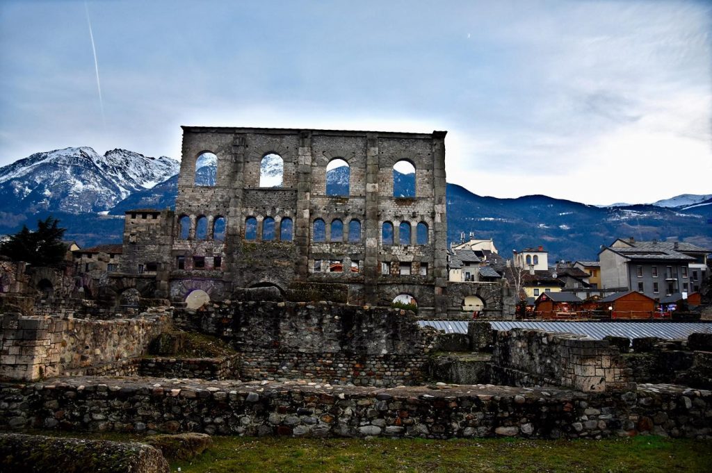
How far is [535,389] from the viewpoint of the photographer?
9320 mm

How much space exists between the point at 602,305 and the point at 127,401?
49.3 meters

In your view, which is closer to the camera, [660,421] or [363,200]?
[660,421]

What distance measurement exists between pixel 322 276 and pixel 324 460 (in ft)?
104

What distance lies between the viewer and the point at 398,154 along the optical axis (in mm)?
40438

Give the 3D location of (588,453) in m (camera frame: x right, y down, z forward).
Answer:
(3.58, 3.34, 7.68)

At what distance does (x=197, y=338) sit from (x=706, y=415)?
13.0 meters

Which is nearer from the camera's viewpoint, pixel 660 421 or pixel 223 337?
pixel 660 421

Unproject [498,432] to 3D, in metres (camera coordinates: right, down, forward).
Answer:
(2.40, 3.30, 8.38)

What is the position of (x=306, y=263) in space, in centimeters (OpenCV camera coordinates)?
(-387, 211, 3878)

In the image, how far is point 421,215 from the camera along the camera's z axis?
40.2 m

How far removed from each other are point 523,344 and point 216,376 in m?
7.97

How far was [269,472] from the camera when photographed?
6.66 m

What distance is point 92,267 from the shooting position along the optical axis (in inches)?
2926

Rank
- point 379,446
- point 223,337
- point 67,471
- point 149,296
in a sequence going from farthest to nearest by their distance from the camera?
point 149,296 > point 223,337 > point 379,446 > point 67,471

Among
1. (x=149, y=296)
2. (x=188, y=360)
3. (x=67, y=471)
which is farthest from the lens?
(x=149, y=296)

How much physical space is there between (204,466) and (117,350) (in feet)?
22.6

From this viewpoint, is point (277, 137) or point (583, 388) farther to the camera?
point (277, 137)

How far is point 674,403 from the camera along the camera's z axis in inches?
341

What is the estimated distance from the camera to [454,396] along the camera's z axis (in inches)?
333

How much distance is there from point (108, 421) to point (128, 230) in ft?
119

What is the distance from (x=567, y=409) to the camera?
851 cm

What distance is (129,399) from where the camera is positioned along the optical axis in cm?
840
